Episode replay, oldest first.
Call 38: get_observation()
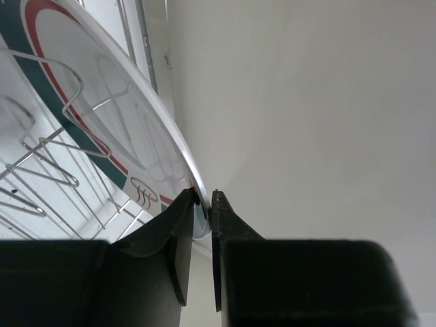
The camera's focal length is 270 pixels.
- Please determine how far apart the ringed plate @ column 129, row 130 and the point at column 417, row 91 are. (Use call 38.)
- The 3D distance between the ringed plate @ column 129, row 130 and the point at column 417, row 91 comes to 232 mm.
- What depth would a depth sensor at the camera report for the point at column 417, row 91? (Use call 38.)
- Along the camera's viewing axis, the point at column 417, row 91 is 220 mm out.
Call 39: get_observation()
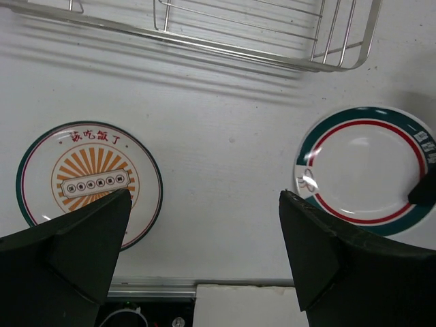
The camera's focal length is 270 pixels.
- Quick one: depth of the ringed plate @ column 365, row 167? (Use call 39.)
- The scene depth at the ringed plate @ column 365, row 167 is 417 mm.
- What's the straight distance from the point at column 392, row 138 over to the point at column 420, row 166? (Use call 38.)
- The 3D distance between the point at column 392, row 138 and the point at column 420, row 166 comes to 42 mm.
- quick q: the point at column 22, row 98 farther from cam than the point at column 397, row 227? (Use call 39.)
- No
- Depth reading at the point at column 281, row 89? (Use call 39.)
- The scene depth at the point at column 281, row 89 is 378 mm.
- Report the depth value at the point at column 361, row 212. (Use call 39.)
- Measured from the camera, the point at column 361, row 212 is 431 mm away.
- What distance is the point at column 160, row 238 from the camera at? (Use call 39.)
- From where the picture was taken, the point at column 160, row 238 is about 391 mm away.
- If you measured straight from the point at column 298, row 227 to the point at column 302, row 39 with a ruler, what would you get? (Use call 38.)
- Measured in 3D, the distance from the point at column 298, row 227 to the point at column 302, row 39 is 345 mm.
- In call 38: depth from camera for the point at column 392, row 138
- The point at column 392, row 138 lies at roughly 264 mm from the camera.
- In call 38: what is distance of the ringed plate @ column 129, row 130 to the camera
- Along the camera's viewing axis, the ringed plate @ column 129, row 130 is 160 mm out.
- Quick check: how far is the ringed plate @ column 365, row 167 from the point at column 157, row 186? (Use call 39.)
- A straight line from the ringed plate @ column 365, row 167 to the point at column 157, row 186 would be 320 mm long.
